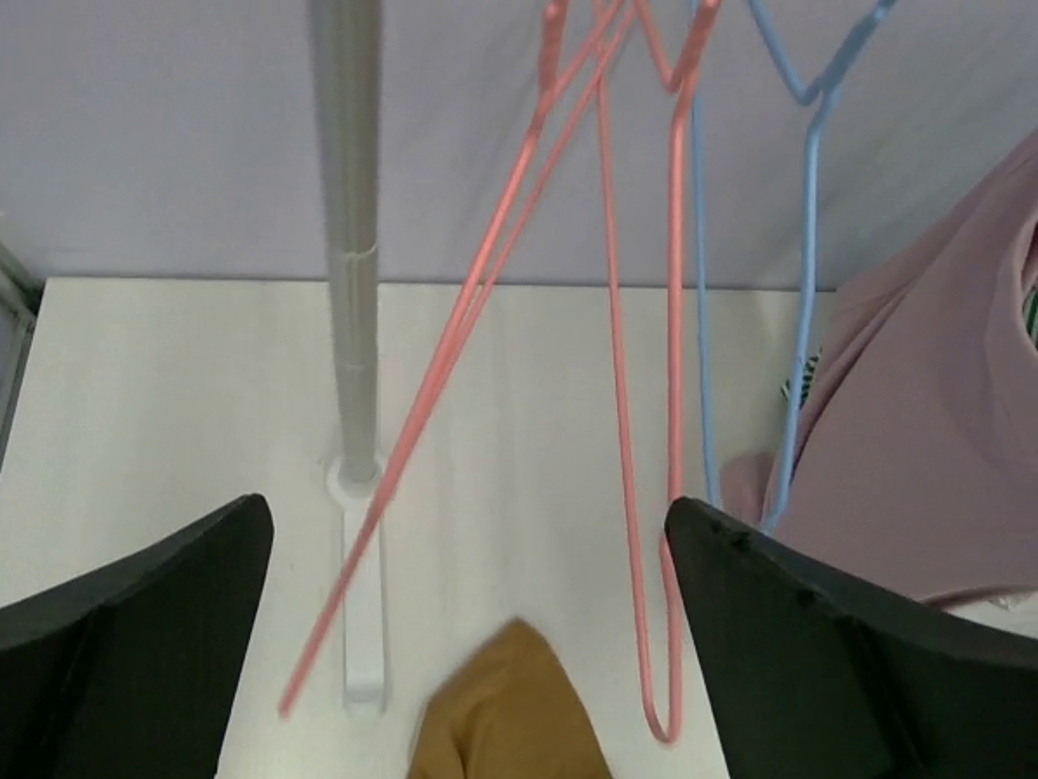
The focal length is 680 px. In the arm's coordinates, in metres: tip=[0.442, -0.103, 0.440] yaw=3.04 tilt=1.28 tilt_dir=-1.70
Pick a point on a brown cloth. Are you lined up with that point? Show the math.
Brown cloth: pixel (506, 760)
Going straight down, the gripper lands at: (424, 663)
Gap right in the picture ≈ 0.065 m
Gap up in the picture ≈ -0.070 m
Picture right, in the arm's axes = (cos(yaw), sin(yaw)) = (cos(3.04), sin(3.04)) = (-0.995, 0.101)
Picture up, in the arm's axes = (-sin(yaw), cos(yaw)) = (-0.101, -0.995)
Move = gap right × picture right + gap up × picture up = 0.065 × (-0.995, 0.101) + (-0.070) × (-0.101, -0.995) = (-0.058, 0.076) m
Goal = tip + move = (0.442, -0.103) + (-0.058, 0.076) = (0.384, -0.027) m
Length of the move = √((-0.058)² + 0.076²) = 0.096 m
Lined up (within 0.02 m)? 0.096 ≥ 0.02, so no
